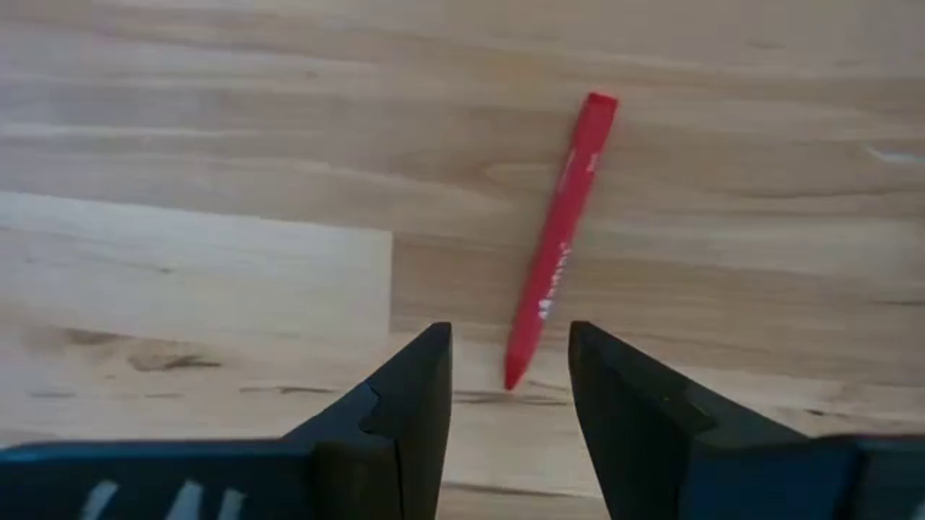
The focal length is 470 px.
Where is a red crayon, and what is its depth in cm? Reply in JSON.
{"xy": [555, 243], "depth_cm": 12.9}
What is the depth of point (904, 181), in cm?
11.8
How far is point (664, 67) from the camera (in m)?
0.114
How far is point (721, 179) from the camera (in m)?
0.121
